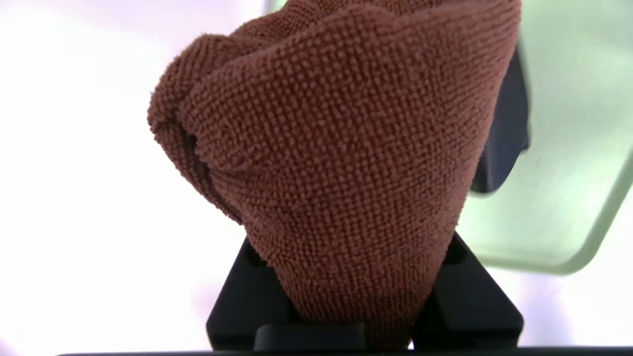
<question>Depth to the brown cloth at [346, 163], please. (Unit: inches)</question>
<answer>around 2.2 in</answer>
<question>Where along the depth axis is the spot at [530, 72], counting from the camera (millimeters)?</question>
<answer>around 276 mm</answer>
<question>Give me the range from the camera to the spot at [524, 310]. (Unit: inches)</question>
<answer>around 14.2 in</answer>
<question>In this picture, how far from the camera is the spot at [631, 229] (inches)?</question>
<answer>around 13.8 in</answer>
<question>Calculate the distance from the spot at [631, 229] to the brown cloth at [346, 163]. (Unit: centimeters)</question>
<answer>around 45.6 cm</answer>
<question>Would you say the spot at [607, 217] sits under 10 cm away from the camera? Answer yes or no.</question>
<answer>no</answer>
